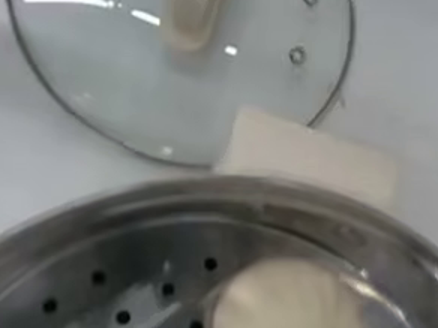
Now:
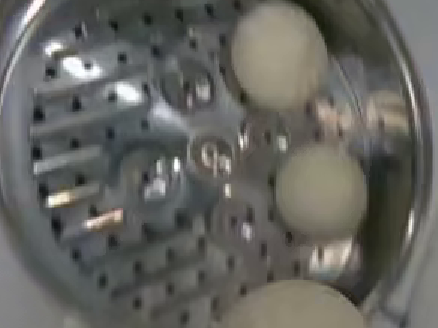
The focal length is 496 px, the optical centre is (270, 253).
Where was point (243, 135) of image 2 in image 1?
out of view
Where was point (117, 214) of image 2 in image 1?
out of view
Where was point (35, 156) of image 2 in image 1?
out of view
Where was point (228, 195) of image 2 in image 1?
out of view
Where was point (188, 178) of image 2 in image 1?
out of view
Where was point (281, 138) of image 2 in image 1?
out of view
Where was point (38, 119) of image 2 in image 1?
out of view
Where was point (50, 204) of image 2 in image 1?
out of view
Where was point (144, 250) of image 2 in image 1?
out of view
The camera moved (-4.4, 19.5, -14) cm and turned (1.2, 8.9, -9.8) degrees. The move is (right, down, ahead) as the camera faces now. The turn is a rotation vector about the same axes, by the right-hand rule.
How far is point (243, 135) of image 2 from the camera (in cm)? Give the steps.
Match in image 1: out of view, so can't triangulate
Depth by eye ≈ 37.8 cm
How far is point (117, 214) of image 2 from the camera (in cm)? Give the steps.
Match in image 1: out of view, so can't triangulate
Depth by eye ≈ 33.9 cm
